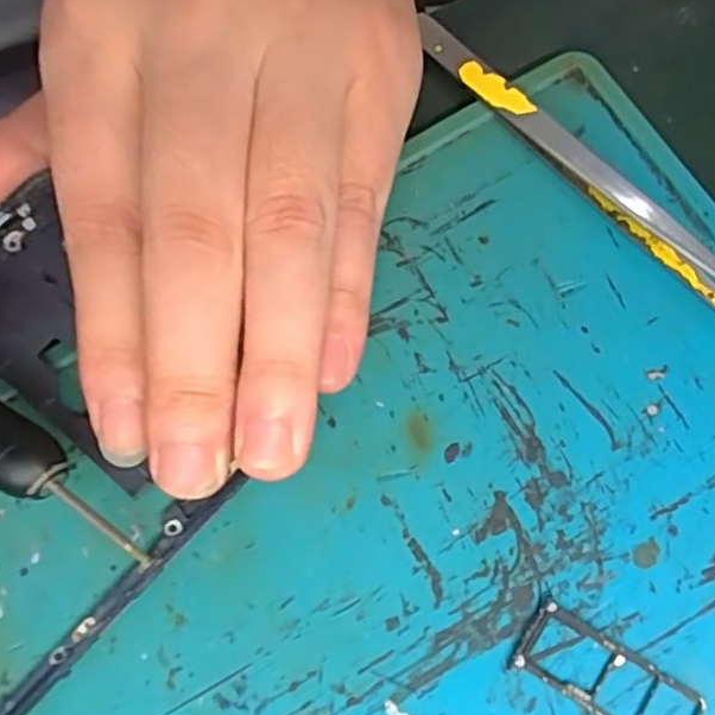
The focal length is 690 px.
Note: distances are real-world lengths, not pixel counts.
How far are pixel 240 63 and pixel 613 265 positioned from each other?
0.300ft

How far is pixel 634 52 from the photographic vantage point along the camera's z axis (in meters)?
0.182

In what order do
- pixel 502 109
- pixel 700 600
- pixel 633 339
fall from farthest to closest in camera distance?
pixel 502 109
pixel 633 339
pixel 700 600

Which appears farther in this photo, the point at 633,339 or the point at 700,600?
the point at 633,339

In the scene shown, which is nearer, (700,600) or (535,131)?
(700,600)

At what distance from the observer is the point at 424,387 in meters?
0.160

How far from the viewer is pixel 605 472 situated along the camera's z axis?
146 millimetres

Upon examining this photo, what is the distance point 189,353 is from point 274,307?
0.019m

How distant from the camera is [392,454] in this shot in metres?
0.156

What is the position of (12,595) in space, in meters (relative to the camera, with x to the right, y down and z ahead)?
(-0.074, 0.053, 0.160)

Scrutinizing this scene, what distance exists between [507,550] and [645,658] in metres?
0.036

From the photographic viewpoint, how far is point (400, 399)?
16.0cm

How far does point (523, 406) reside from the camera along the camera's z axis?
6.06 inches

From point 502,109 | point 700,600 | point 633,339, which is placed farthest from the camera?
point 502,109

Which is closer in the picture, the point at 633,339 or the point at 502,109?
the point at 633,339

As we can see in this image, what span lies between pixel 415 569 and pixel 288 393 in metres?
0.046

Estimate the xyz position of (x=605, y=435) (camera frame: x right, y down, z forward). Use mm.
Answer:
(56, 18, 149)

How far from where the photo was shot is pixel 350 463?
0.157 m

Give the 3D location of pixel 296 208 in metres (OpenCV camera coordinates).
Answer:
(-0.011, -0.029, 0.144)

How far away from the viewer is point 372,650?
0.142 meters

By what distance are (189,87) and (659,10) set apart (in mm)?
129

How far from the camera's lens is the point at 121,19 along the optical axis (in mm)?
149

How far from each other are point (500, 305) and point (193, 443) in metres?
0.076
